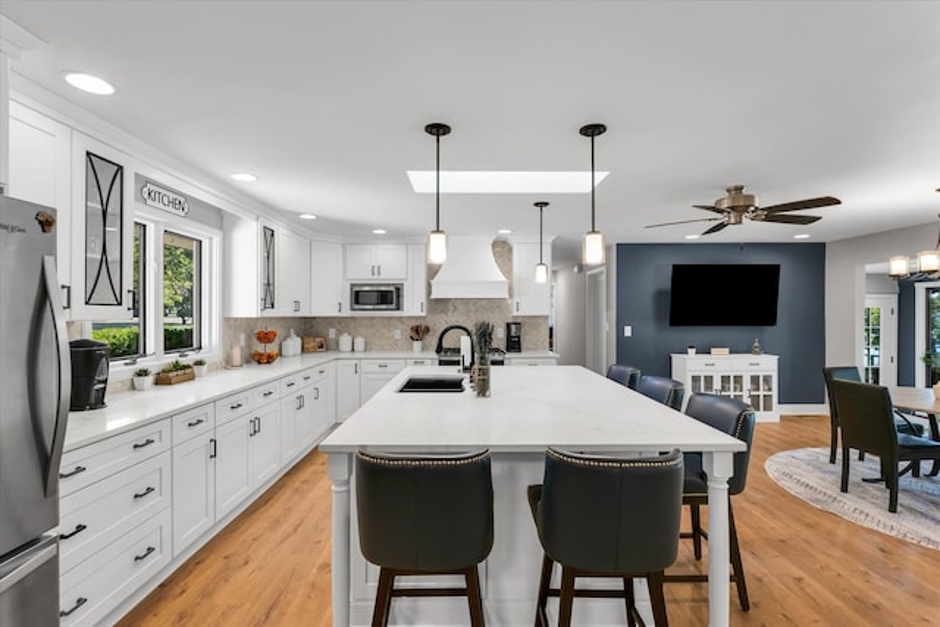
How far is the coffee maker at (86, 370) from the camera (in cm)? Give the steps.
Edge pixels: (89, 339), (90, 410)
Actual span ≈ 34.9 cm
Span in pixels = √((90 - 89)² + (410 - 339)²) = 71 px
Focal length ≈ 480 px
Depth = focal length · actual span / span in pixels = 480 · 34.9 / 71 = 235.9 cm
